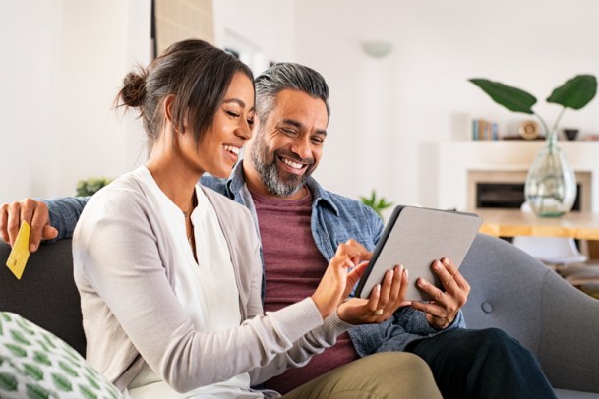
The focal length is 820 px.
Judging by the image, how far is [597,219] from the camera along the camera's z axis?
172 inches

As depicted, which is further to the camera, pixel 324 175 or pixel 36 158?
pixel 324 175

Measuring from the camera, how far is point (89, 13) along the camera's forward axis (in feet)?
13.2

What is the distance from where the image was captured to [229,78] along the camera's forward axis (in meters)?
1.54

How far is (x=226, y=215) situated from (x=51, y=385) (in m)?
0.73

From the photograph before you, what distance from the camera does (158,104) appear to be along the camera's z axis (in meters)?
1.56

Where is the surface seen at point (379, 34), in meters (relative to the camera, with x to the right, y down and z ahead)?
(0.75, -1.56, 7.77)

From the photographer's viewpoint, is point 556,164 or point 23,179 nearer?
point 23,179

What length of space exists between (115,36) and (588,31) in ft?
16.1

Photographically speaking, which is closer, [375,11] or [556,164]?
[556,164]

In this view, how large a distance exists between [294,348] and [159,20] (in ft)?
10.5

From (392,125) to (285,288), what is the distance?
5.96 m

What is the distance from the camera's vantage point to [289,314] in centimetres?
140

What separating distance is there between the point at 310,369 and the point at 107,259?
0.66 m

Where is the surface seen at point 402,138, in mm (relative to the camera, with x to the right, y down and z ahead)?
(968, -577, 7737)

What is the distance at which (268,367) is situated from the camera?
1616 mm

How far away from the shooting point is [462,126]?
24.9 ft

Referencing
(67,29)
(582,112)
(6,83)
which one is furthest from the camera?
(582,112)

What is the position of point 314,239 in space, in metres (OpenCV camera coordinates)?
(0.04, 0.10, 1.99)

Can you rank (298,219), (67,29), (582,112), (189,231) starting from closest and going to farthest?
(189,231)
(298,219)
(67,29)
(582,112)

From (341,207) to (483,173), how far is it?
5.65 m

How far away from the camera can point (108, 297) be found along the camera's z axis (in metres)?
1.35

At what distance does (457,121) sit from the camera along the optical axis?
762cm
